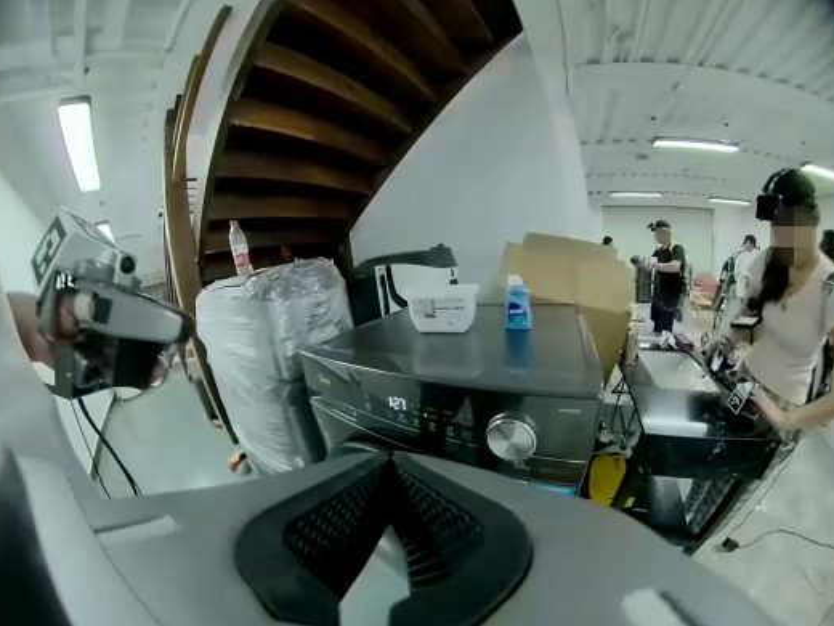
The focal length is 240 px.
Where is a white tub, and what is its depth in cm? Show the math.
Pixel: (443, 305)
Edge pixels: (408, 308), (475, 308)
Span in pixels = 475 - 408 = 67 px
Physical span: about 15.1 cm
Distance from the camera = focal length * physical span / span in pixels = 240 * 15.1 / 67 = 54.1 cm
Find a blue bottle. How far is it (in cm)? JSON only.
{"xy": [518, 304], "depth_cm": 46.8}
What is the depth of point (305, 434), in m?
0.886
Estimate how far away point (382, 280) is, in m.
1.411
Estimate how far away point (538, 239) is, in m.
1.367
